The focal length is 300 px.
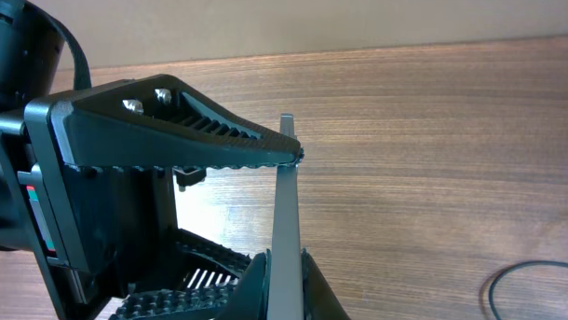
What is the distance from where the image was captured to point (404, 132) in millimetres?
444

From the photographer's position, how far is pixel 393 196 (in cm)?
40.9

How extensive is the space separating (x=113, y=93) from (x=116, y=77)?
0.592 meters

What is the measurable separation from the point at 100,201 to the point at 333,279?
323 millimetres

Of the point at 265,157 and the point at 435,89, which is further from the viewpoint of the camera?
the point at 435,89

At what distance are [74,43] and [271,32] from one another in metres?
0.369

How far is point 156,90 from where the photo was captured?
129 millimetres

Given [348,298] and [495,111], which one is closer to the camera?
[348,298]

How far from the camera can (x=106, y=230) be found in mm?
125

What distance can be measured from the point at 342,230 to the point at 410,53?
0.317m

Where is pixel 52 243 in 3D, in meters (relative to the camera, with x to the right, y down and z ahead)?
(-0.091, 0.033, 0.118)

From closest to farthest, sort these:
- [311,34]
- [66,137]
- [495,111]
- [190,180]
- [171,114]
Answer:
[66,137]
[171,114]
[190,180]
[495,111]
[311,34]

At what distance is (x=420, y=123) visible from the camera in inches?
17.52

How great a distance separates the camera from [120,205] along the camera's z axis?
134 millimetres

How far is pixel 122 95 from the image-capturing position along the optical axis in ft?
0.356

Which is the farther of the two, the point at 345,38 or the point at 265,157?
the point at 345,38

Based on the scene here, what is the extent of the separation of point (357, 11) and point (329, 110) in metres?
0.155

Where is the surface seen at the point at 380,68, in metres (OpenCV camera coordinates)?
(0.160, -0.151, 0.498)

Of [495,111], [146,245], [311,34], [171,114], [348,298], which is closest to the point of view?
[171,114]

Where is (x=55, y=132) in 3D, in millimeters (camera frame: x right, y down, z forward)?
(-73, -9, 96)

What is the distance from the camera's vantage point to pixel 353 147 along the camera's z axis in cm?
44.9

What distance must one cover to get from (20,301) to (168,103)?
0.518 meters

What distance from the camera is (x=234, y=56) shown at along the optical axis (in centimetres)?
56.9
